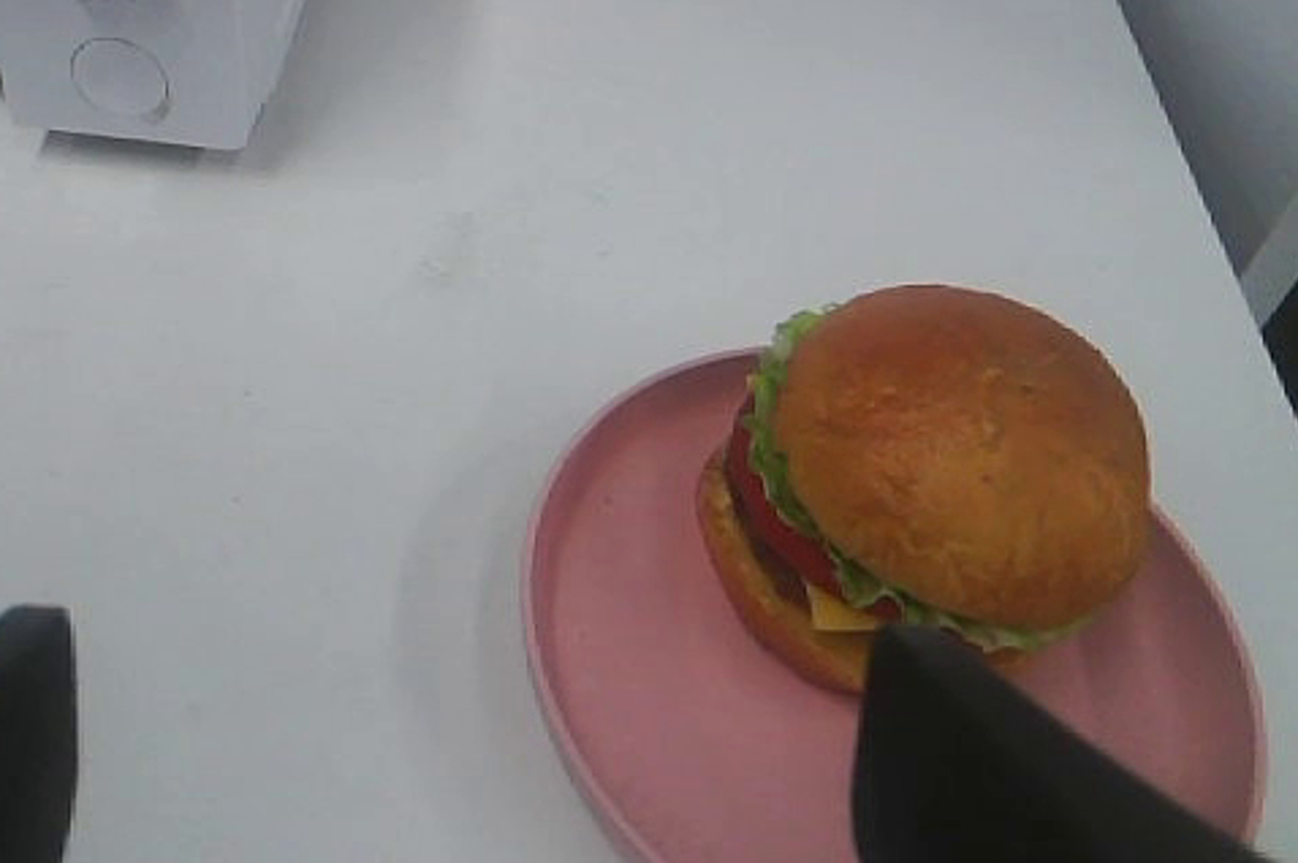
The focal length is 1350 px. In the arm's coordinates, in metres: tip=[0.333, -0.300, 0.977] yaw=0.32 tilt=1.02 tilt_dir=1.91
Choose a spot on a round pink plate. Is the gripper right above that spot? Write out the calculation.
Round pink plate: pixel (674, 682)
Where the gripper would land: below the picture
Offset right in the picture ≈ 0.052 m
Offset up in the picture ≈ 0.113 m
Picture right, in the arm's axes = (cos(yaw), sin(yaw)) = (cos(0.32), sin(0.32)) = (0.949, 0.315)
Picture up, in the arm's axes = (-sin(yaw), cos(yaw)) = (-0.315, 0.949)
Move = offset right × picture right + offset up × picture up = 0.052 × (0.949, 0.315) + 0.113 × (-0.315, 0.949) = (0.014, 0.124) m
New position = tip + move = (0.333, -0.300) + (0.014, 0.124) = (0.347, -0.176) m
Distance to move = √(0.014² + 0.124²) = 0.125 m
Lined up (within 0.02 m)? 0.125 ≥ 0.02, so no
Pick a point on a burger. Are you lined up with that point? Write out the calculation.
Burger: pixel (932, 484)
Where the gripper would land: below the picture
Offset right in the picture ≈ 0.110 m
Offset up in the picture ≈ 0.133 m
Picture right, in the arm's axes = (cos(yaw), sin(yaw)) = (cos(0.32), sin(0.32)) = (0.949, 0.315)
Picture up, in the arm's axes = (-sin(yaw), cos(yaw)) = (-0.315, 0.949)
Move = offset right × picture right + offset up × picture up = 0.110 × (0.949, 0.315) + 0.133 × (-0.315, 0.949) = (0.062, 0.161) m
New position = tip + move = (0.333, -0.300) + (0.062, 0.161) = (0.395, -0.139) m
Distance to move = √(0.062² + 0.161²) = 0.173 m
Lined up (within 0.02 m)? 0.173 ≥ 0.02, so no
